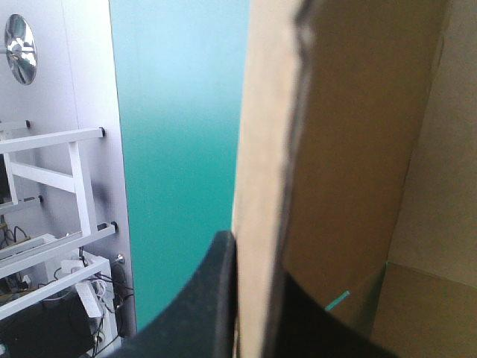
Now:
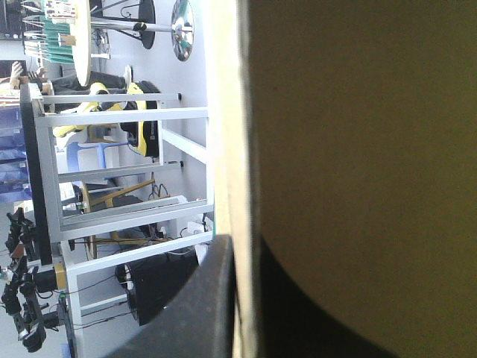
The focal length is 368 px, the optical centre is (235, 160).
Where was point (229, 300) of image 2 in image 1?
on the gripper
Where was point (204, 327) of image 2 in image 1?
on the gripper
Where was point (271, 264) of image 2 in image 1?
on the gripper
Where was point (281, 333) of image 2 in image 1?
on the gripper
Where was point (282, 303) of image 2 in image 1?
on the gripper
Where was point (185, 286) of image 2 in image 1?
on the gripper
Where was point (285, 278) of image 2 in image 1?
on the gripper
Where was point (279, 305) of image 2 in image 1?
on the gripper
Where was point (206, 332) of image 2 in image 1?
on the gripper
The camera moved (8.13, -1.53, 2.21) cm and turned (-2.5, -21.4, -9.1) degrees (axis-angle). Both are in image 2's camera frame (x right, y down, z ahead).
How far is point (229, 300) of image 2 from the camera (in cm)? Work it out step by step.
In image 1: it moves with the camera, so can't triangulate
Estimated depth ≈ 8.6 cm
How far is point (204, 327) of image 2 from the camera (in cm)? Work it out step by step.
In image 1: it moves with the camera, so can't triangulate
Estimated depth ≈ 6.8 cm
